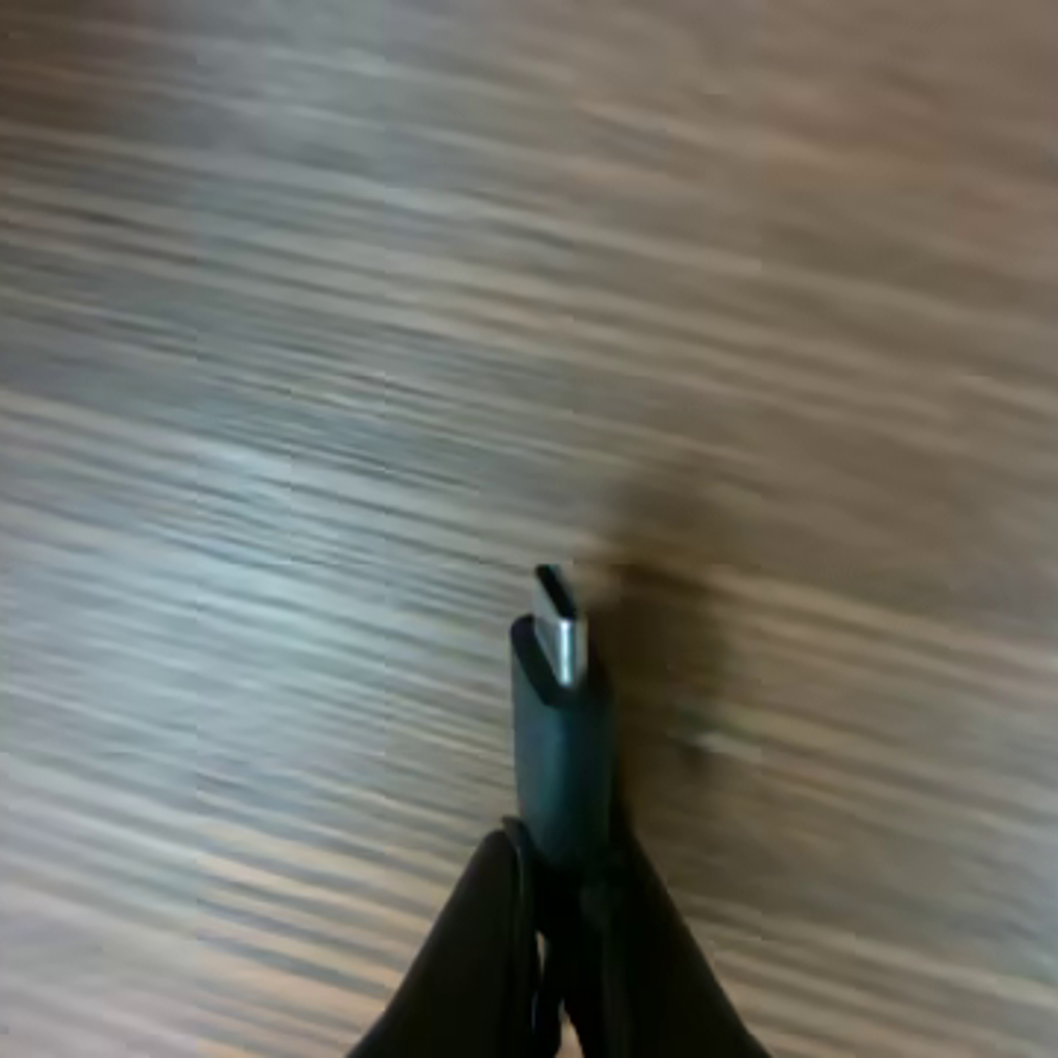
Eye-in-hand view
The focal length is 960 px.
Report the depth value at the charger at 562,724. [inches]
3.2 inches

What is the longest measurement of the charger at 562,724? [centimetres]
2.6 centimetres

